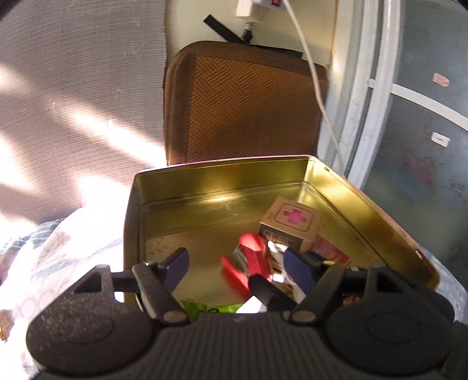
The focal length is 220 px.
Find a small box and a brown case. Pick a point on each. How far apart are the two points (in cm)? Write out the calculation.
Small box: pixel (291, 223), depth ≈ 24.3 cm
Brown case: pixel (234, 99), depth ≈ 32.1 cm
Difference across the image ≈ 19.9 cm
Depth difference = 32.1 - 24.3 = 7.8 cm
Straight-line distance = √(difference across the image² + depth difference²) = √(19.9² + 7.8²) = 21.4 cm
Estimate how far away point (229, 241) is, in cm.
28.1
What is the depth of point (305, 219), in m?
0.251
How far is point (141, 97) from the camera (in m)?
0.263
